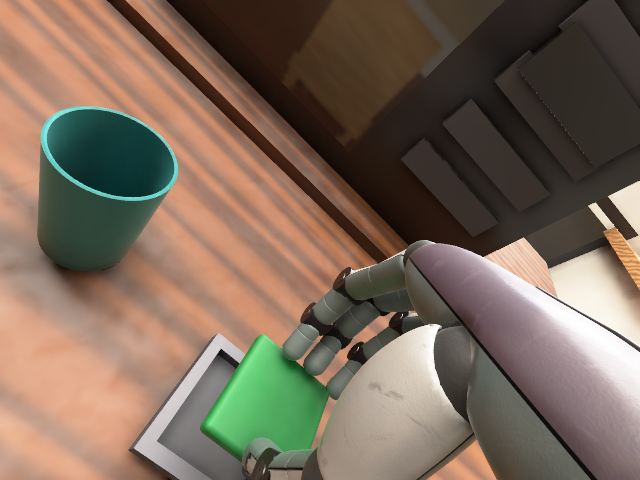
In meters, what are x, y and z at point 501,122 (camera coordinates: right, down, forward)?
(0.194, -0.126, 0.346)

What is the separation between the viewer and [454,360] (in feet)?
0.243

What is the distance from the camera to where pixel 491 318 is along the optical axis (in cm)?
7.4

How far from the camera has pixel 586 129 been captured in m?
0.314

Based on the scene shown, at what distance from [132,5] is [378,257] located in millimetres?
399

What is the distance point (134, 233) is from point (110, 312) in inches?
2.28

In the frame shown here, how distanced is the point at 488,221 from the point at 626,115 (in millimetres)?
156

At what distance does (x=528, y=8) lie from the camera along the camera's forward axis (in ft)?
0.952

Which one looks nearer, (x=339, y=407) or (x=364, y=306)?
(x=339, y=407)

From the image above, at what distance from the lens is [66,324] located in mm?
191

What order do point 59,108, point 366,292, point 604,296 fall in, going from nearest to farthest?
point 366,292, point 59,108, point 604,296

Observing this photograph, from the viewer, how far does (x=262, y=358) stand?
7.18 inches

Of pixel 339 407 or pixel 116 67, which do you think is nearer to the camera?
pixel 339 407

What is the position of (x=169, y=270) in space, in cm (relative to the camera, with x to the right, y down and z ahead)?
(-11.5, 2.3, 24.7)

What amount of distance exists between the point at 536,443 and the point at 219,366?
21.8 centimetres

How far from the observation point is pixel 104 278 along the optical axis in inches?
8.51

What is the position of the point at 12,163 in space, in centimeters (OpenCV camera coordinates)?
(-20.5, -5.1, 21.6)

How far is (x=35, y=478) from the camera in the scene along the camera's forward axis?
155 millimetres

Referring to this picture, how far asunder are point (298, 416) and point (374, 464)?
0.111 m

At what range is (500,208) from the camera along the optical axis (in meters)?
0.397

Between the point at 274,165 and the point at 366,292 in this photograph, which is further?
the point at 274,165

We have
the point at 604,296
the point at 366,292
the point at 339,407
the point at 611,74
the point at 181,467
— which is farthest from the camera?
the point at 604,296

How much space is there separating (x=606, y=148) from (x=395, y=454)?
38.3 centimetres
